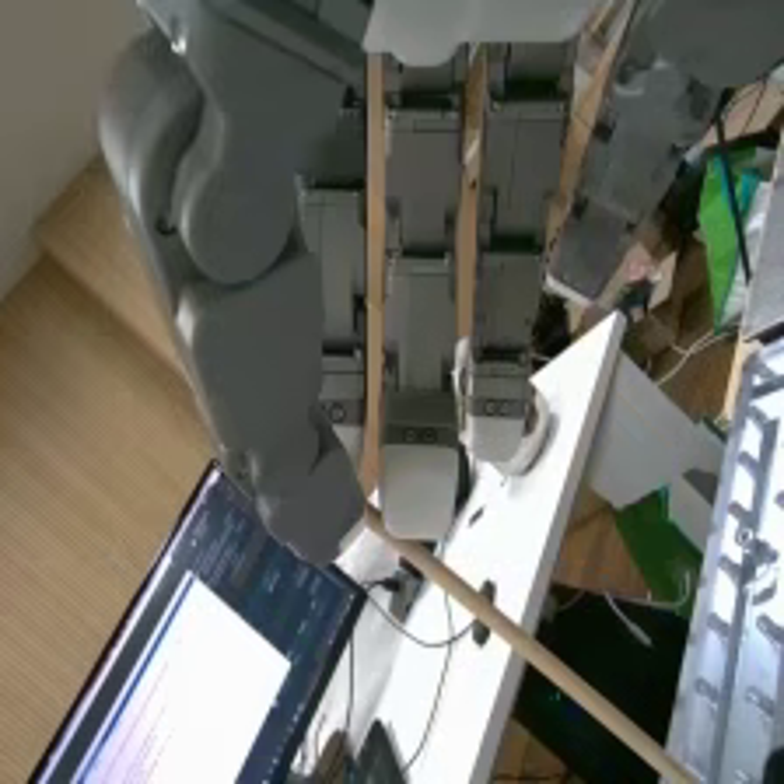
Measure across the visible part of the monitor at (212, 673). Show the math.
Actual size ≈ 31.9 cm
Edge pixels: (123, 622), (305, 727)
Size in the image = √((305 − 123)² + (727 − 622)²) = 210 px
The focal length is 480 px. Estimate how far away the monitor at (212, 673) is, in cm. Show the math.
Distance = focal length × actual size ÷ size in the image = 480 × 31.9 ÷ 210 = 72.9 cm
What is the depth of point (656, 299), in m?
1.789
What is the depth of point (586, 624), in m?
0.824
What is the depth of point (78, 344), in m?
2.366
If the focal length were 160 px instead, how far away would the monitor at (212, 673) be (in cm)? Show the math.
Distance = focal length × actual size ÷ size in the image = 160 × 31.9 ÷ 210 = 24.3 cm
